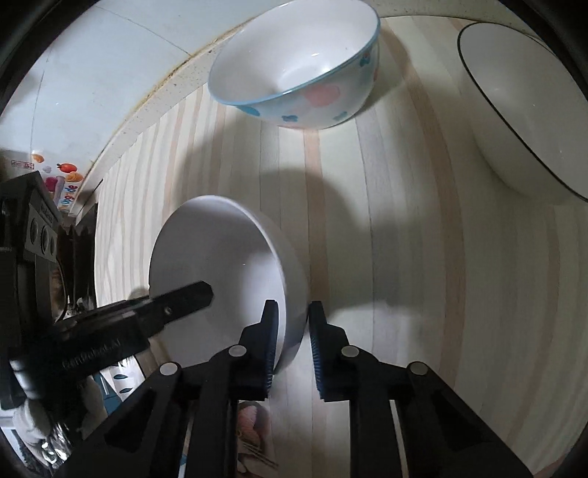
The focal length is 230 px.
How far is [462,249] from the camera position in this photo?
0.100m

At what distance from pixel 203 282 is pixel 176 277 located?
23mm

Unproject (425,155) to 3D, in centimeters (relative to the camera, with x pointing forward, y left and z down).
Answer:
(11.0, -8.0, -5.6)

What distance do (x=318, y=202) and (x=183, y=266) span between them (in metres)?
0.104

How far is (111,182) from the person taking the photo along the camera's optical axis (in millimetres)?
349

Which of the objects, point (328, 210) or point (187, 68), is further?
point (187, 68)

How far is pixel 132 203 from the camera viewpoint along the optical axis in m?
0.273

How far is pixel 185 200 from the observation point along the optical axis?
20.4cm

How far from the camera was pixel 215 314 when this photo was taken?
15.8cm

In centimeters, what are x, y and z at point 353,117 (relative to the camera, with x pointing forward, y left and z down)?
(13.1, -4.2, -9.0)

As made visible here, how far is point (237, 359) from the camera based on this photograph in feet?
0.235

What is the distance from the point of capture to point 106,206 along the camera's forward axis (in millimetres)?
351

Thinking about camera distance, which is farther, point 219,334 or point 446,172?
point 219,334

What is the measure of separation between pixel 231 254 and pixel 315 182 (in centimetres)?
7.7

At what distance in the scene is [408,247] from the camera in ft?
0.377

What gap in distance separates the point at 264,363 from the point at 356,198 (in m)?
0.104

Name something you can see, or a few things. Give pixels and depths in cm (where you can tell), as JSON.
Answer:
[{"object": "white wall", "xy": [92, 81]}, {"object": "plain white bowl", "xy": [221, 279], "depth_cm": 15.9}]

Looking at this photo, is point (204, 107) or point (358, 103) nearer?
point (358, 103)
